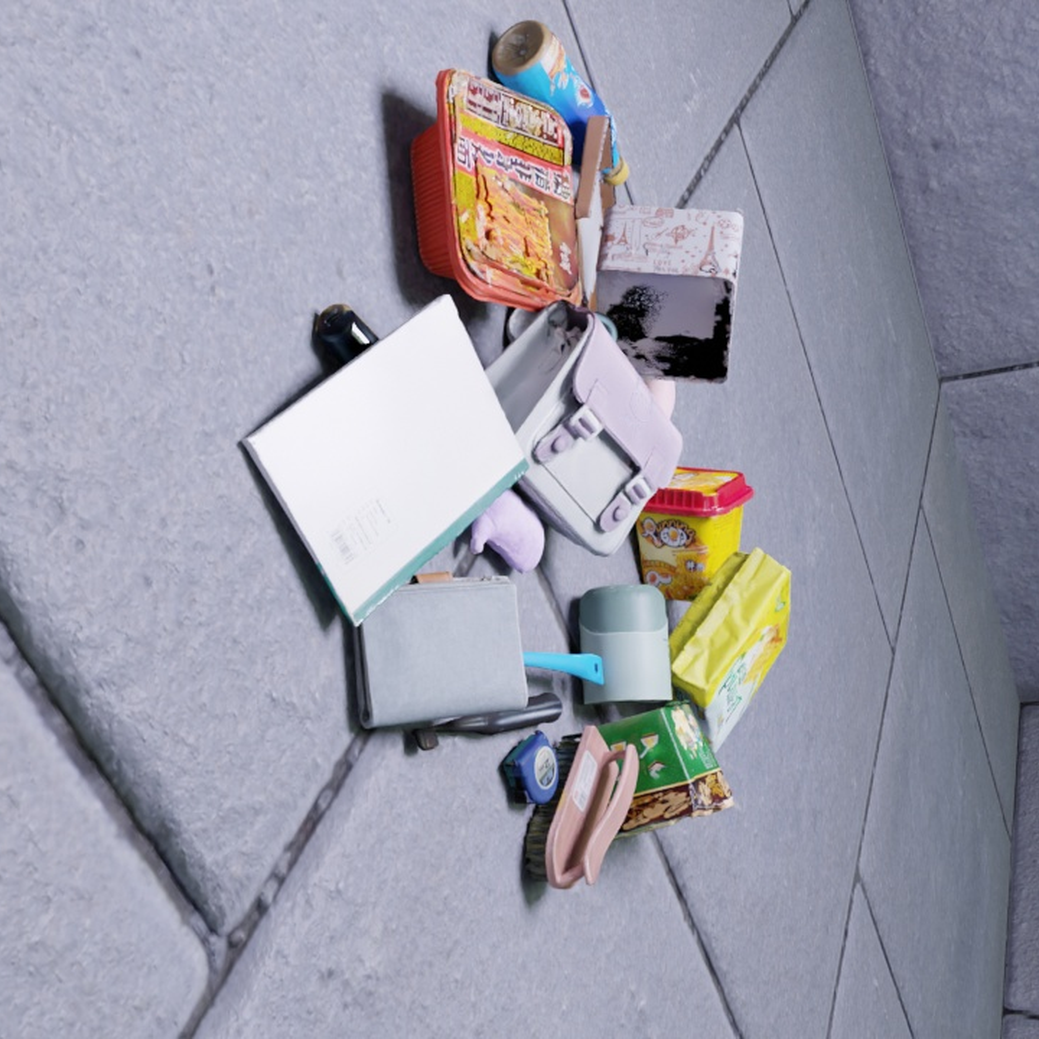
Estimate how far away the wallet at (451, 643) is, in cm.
95.2
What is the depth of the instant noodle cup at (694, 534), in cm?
138.5
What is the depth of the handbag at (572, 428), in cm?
112.6
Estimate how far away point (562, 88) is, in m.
1.264
